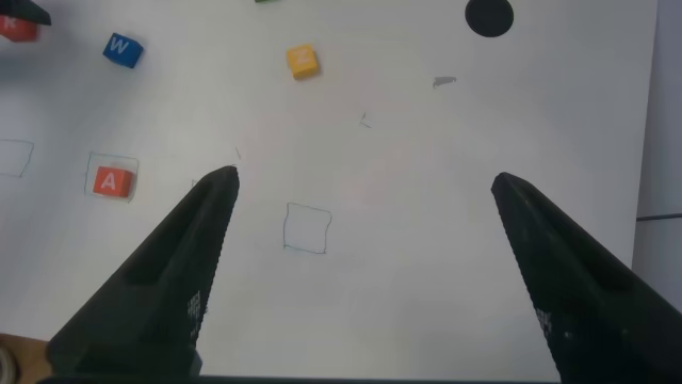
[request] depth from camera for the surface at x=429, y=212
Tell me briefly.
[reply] That's 38.7 cm.
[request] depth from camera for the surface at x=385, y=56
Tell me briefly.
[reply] That's 40.9 cm.
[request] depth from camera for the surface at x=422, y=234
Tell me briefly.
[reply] That's 38.4 cm.
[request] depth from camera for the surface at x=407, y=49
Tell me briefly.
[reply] That's 41.0 cm.
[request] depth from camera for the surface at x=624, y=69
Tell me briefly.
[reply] That's 40.9 cm.
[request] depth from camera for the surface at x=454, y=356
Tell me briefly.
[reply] That's 36.8 cm.
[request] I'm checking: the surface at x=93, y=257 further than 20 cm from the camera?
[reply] Yes.
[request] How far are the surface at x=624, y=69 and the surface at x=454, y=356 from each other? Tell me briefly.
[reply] About 39.1 cm.
